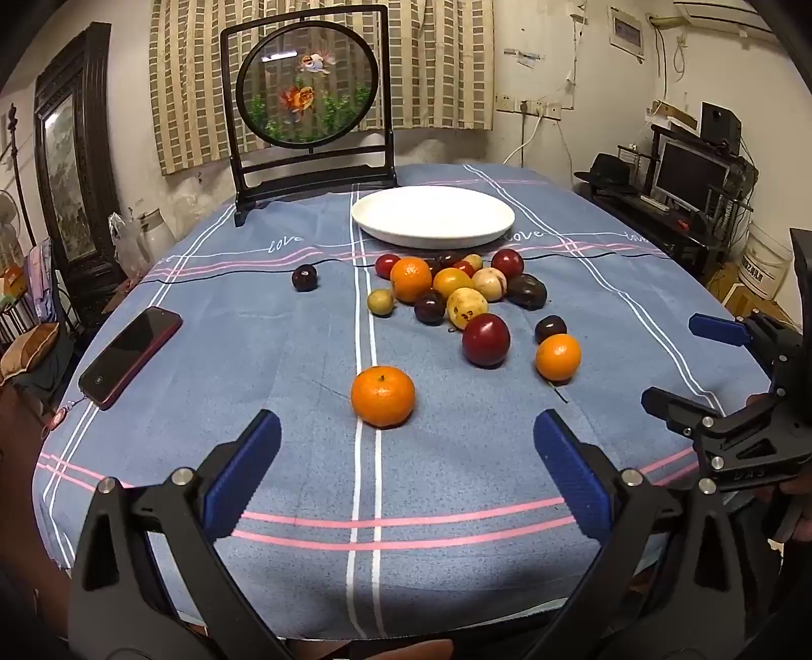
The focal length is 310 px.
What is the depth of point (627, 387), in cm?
21.9
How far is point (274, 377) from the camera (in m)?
0.246
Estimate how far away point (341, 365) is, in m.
0.256
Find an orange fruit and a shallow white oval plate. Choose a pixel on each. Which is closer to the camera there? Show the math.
Orange fruit: pixel (381, 395), depth ≈ 19.9 cm
Shallow white oval plate: pixel (410, 216), depth ≈ 50.7 cm
Compare the depths: 19.9 < 50.7
Closer: orange fruit
